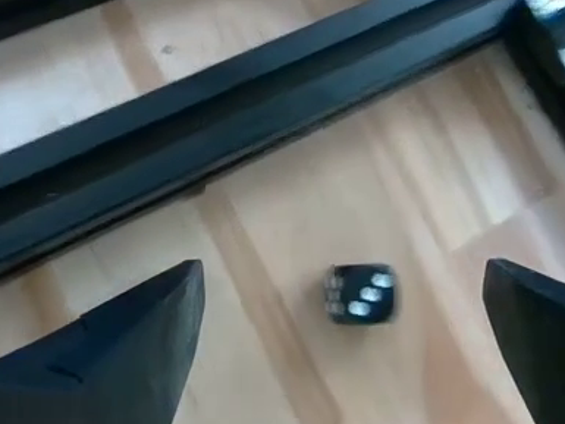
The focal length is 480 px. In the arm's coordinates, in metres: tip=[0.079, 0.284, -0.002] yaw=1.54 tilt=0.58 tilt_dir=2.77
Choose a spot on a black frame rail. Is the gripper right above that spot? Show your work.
Black frame rail: pixel (197, 116)
Where the gripper would land: (347, 276)
Gap right in the picture ≈ -0.035 m
Gap up in the picture ≈ 0.035 m
Picture right, in the arm's axes = (cos(yaw), sin(yaw)) = (cos(1.54), sin(1.54)) = (0.031, 1.000)
Picture up, in the arm's axes = (-sin(yaw), cos(yaw)) = (-1.000, 0.031)
Move = gap right × picture right + gap up × picture up = -0.035 × (0.031, 1.000) + 0.035 × (-1.000, 0.031) = (-0.036, -0.034) m
Goal = tip + move = (0.079, 0.284) + (-0.036, -0.034) = (0.043, 0.250) m
Length of the move = √((-0.036)² + (-0.034)²) = 0.050 m
Lined up (within 0.02 m)? 0.050 ≥ 0.02, so no
